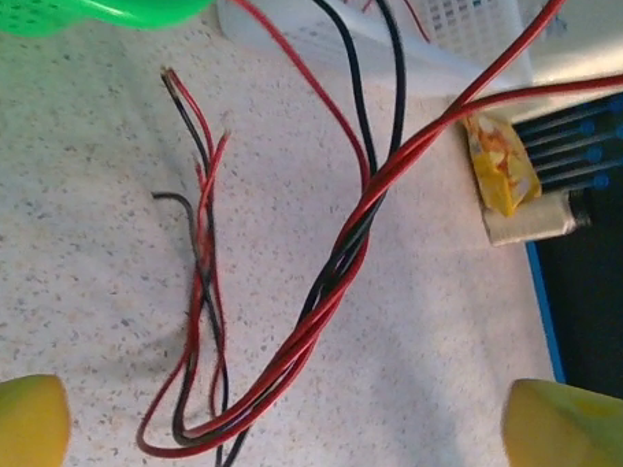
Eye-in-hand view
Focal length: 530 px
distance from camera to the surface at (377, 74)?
44.9 centimetres from the camera.
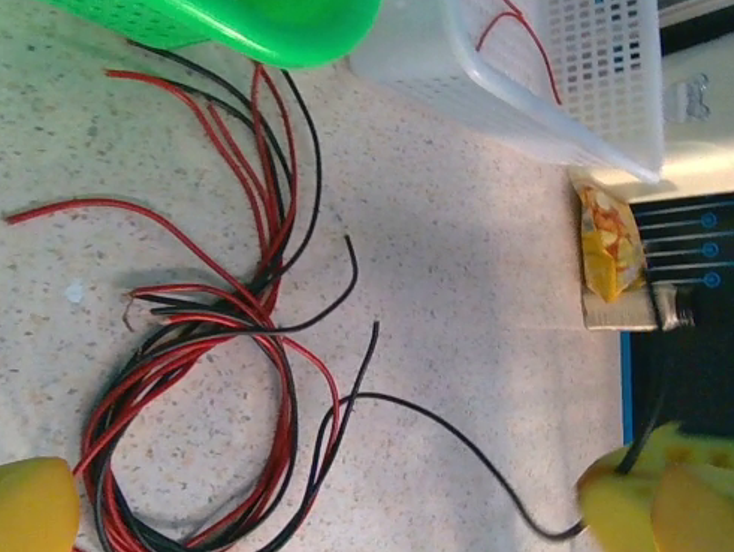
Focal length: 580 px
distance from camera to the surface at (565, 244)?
60.8 centimetres from the camera.
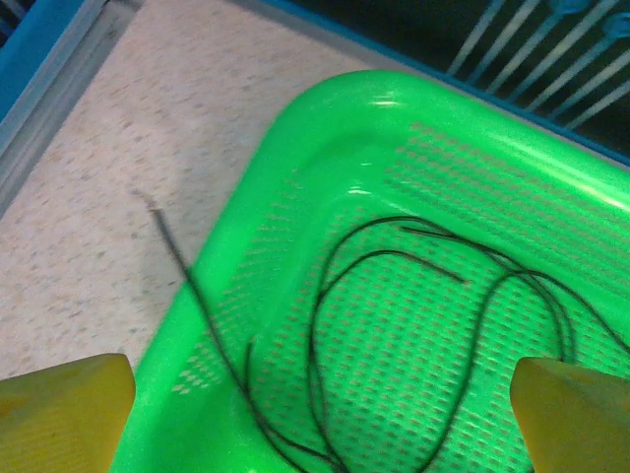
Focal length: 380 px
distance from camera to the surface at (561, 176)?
20.2 centimetres from the camera.
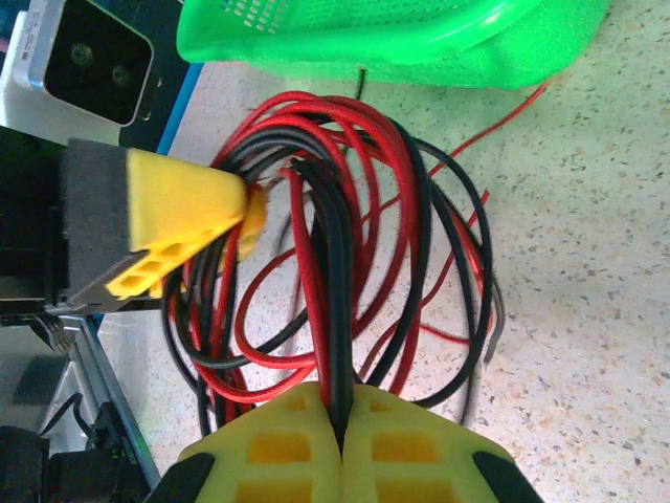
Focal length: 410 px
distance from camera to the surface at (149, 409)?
43.4 centimetres from the camera.
